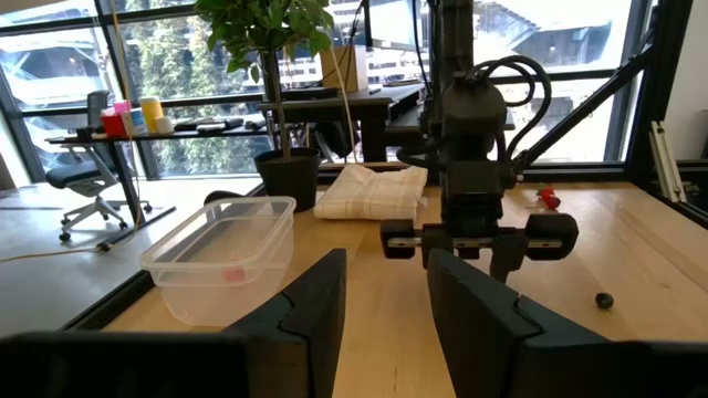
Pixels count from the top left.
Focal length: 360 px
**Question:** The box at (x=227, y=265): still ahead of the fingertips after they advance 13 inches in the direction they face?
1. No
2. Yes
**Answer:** 1

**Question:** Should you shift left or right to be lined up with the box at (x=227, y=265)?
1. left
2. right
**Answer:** 1

